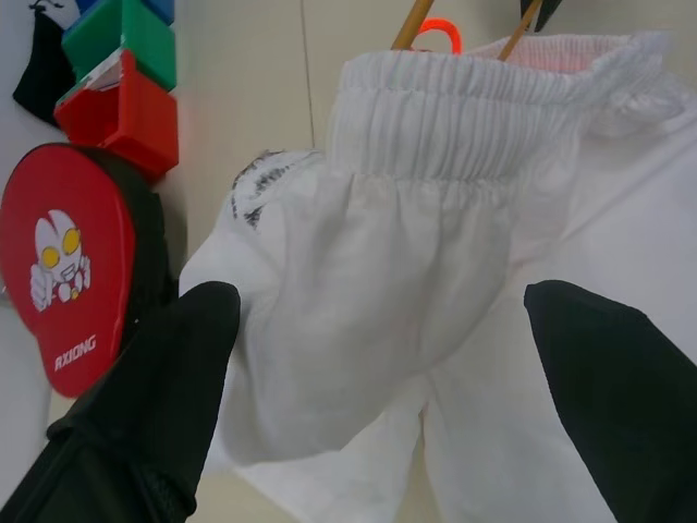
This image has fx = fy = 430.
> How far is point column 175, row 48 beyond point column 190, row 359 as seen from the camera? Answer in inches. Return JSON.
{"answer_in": 19}
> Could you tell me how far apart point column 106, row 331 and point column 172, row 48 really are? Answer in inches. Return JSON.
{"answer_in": 15}
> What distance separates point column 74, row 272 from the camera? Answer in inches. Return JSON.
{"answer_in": 15}
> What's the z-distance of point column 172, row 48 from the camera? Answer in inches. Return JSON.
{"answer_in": 22}
